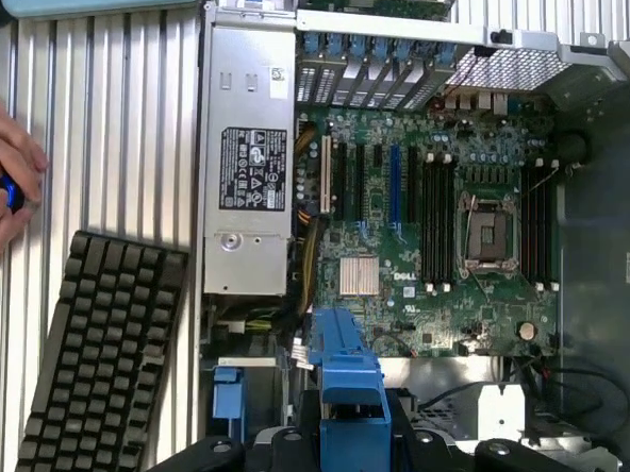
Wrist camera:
Operator: Which one is closer up, the disk seen at column 348, row 370 or the spot at pixel column 550, row 256? Tell me briefly.
Robot: the disk seen at column 348, row 370
Operator: Checking: how far is the black keyboard seen at column 98, row 366 from my camera right now? Answer in a sentence.
Robot: That's 44.1cm.
Operator: From the camera's point of view, is the spot at pixel column 309, row 62 or the spot at pixel column 433, row 213 farther away? Answer in a sentence.
Robot: The spot at pixel column 433, row 213 is deeper.
